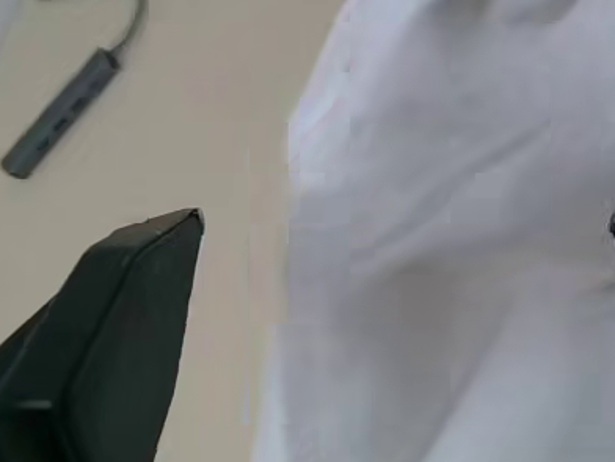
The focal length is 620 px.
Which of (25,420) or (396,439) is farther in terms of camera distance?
(396,439)

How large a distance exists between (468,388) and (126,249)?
174 millimetres

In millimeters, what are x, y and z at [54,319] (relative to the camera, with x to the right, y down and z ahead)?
(-28, 10, 70)

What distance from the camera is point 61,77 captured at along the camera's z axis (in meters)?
0.48

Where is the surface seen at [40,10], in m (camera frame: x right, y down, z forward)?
(-0.232, -0.193, 0.542)

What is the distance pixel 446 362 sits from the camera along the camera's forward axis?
8.99 inches

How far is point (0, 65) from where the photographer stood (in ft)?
1.79

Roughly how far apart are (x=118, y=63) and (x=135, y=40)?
21 mm

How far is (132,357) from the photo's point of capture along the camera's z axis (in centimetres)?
7.5

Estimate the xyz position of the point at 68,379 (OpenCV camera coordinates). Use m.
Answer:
(-0.023, 0.015, 0.063)

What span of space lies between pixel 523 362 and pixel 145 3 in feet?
1.23

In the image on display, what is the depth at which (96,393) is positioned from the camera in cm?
6.7

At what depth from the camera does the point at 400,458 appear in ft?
0.76

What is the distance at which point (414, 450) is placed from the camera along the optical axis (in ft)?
0.75

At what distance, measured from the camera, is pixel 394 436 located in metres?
0.23

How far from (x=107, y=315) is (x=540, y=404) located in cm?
18.1

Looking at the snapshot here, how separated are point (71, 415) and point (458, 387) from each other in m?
0.18

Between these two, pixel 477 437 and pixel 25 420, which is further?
pixel 477 437

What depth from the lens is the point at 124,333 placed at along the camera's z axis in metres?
0.07

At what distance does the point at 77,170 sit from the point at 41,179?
38 millimetres

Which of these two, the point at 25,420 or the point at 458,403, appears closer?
the point at 25,420
